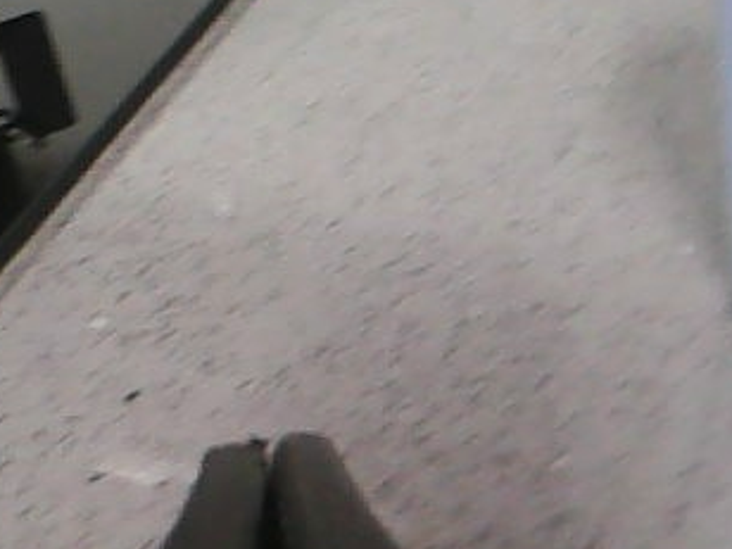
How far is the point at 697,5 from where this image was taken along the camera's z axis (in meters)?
0.358

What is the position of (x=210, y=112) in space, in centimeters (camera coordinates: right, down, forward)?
(-4.7, -4.9, 34.7)

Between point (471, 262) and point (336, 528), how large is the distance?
0.620 feet

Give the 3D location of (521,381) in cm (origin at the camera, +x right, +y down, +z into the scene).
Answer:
(3.2, 2.2, 25.0)

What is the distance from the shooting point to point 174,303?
28.1 cm

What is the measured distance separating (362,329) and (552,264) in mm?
48

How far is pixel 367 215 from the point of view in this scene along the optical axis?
299 millimetres

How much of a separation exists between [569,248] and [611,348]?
34 mm

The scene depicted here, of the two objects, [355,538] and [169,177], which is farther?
[169,177]

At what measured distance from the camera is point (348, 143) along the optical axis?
0.325 m

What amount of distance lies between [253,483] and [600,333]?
0.166 metres

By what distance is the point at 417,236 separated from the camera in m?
0.290

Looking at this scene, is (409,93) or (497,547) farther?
(409,93)

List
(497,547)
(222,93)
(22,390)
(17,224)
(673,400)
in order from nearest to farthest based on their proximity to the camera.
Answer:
(497,547)
(673,400)
(22,390)
(17,224)
(222,93)

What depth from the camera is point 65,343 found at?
0.902 ft

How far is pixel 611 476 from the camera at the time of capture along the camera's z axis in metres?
0.229

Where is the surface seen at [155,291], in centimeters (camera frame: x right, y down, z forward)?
(-5.2, 0.4, 28.6)

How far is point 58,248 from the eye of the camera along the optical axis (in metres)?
0.304

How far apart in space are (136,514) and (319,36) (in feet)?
0.626

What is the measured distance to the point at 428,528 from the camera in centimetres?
22.4

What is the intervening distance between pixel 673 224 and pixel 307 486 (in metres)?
0.198

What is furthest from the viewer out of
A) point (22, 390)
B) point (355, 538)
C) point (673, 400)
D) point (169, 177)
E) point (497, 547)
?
point (169, 177)

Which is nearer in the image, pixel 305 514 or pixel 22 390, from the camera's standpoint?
pixel 305 514
